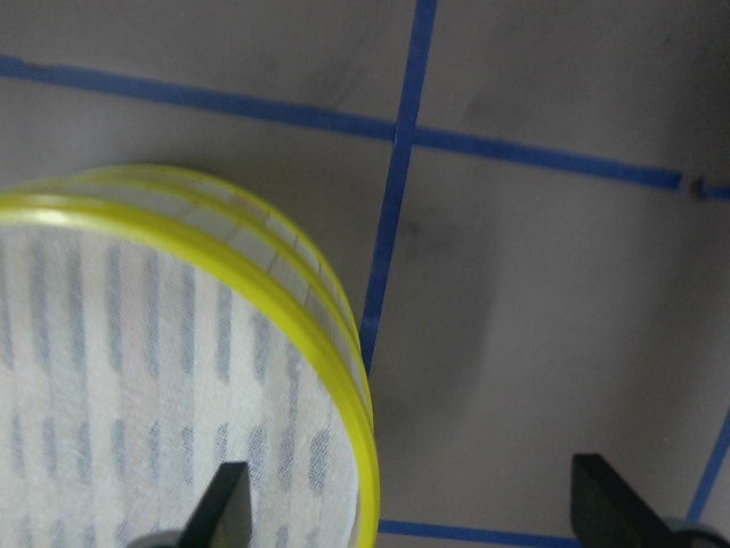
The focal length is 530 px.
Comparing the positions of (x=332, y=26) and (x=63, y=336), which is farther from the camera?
(x=332, y=26)

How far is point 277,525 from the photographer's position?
0.23m

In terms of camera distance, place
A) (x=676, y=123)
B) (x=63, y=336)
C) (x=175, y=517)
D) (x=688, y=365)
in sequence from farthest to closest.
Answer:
1. (x=688, y=365)
2. (x=676, y=123)
3. (x=175, y=517)
4. (x=63, y=336)

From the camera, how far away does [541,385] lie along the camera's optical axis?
1.044ft

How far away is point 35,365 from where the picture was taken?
0.21 metres

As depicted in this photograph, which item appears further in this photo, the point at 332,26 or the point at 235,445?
the point at 332,26

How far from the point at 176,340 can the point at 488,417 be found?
197 mm

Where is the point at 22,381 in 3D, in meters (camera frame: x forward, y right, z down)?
(0.209, -0.139, 0.044)

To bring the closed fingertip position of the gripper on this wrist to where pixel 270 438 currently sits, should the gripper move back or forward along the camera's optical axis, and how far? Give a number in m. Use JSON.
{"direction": "forward", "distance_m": 0.062}

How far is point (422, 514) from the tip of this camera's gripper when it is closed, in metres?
0.21

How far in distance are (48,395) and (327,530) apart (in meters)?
0.13

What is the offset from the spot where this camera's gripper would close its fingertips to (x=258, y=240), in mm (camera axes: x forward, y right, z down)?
(35, -53, -71)

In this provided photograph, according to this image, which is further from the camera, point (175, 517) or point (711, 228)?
point (711, 228)

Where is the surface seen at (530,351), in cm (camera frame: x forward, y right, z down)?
(31.1, 9.4, 4.8)

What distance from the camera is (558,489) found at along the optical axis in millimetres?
340

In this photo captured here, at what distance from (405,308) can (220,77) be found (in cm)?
15.5

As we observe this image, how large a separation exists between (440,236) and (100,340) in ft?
0.56

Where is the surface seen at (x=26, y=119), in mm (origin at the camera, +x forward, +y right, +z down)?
(261, -172, -75)

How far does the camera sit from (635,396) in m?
0.32

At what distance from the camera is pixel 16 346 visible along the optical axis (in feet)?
0.67

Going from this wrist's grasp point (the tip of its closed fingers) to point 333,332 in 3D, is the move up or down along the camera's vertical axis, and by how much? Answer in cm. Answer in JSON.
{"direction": "up", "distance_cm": 3.7}

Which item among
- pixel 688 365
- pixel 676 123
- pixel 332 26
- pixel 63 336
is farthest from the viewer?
pixel 688 365

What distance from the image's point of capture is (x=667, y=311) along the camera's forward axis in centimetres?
30.9

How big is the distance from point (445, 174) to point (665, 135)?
0.391 feet

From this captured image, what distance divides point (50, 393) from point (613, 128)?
0.29 metres

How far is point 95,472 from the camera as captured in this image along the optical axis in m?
0.22

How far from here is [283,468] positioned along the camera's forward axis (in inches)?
8.87
